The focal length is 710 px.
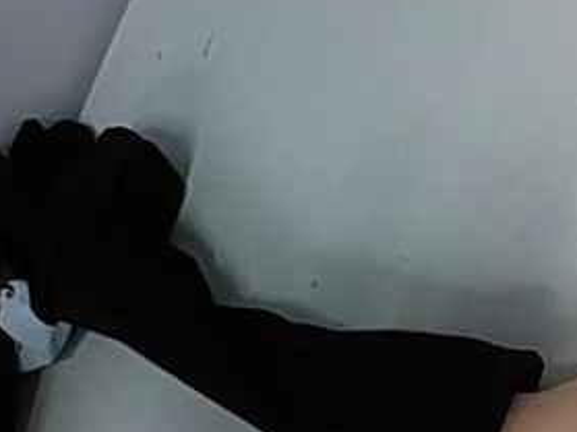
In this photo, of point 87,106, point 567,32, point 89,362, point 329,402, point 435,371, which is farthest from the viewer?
point 87,106

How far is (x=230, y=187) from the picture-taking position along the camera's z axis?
531mm

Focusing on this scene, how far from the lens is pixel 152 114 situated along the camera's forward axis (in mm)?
623

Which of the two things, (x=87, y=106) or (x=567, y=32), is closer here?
(x=567, y=32)

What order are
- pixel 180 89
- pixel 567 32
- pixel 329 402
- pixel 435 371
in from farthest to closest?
pixel 180 89
pixel 567 32
pixel 329 402
pixel 435 371

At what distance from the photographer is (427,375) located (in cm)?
35.6

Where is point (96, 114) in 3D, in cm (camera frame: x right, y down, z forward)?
(-18.8, -9.8, 67.6)

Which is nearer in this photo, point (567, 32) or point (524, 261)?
point (524, 261)

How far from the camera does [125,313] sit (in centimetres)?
46.1

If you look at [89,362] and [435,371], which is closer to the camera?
[435,371]

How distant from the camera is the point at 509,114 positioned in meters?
0.42

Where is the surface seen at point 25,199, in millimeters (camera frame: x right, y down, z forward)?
(-215, -13, 557)

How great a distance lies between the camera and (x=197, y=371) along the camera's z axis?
0.42 meters

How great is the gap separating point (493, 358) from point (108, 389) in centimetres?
31.4

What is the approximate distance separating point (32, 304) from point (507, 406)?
0.35 meters

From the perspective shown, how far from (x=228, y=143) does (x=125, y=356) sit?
0.18 metres

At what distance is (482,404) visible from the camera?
1.063ft

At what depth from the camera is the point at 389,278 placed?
42.6 centimetres

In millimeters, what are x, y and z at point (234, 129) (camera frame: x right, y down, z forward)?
(-42, -67, 551)

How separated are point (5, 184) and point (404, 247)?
1.111ft

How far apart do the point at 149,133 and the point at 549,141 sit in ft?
1.15

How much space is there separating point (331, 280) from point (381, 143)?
0.10 m

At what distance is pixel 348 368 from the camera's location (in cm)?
38.2
